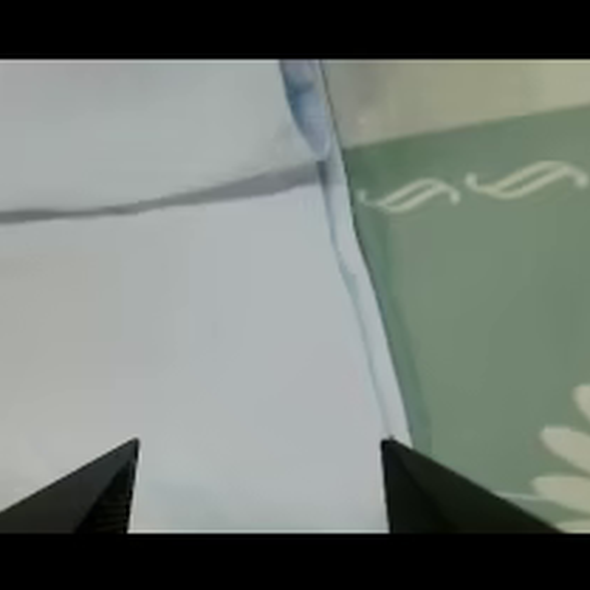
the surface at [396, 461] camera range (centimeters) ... 17.9
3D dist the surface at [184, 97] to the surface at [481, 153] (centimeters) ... 11.0
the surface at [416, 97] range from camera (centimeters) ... 21.1
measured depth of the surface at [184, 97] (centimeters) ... 24.6
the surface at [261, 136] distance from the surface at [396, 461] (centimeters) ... 12.7
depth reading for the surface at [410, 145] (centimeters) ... 21.8
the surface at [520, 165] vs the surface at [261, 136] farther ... surface at [261, 136]
